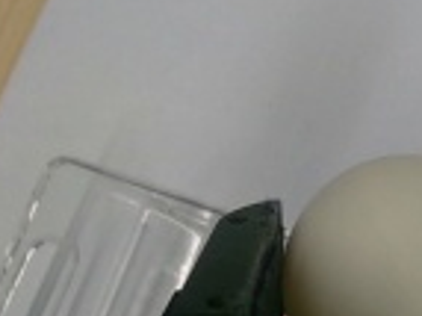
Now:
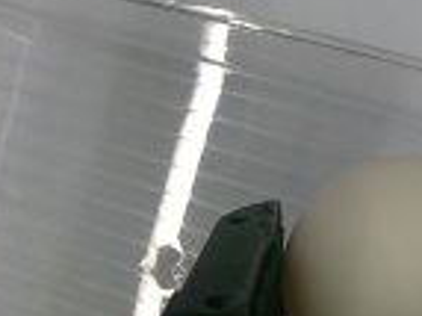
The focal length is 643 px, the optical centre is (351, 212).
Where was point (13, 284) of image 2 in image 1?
out of view
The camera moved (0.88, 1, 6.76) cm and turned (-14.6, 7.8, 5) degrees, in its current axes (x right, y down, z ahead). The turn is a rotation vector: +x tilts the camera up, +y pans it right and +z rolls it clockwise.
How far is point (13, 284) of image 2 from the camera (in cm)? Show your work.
Same point in image 1: out of view, so can't triangulate
Depth by eye ≈ 25.1 cm
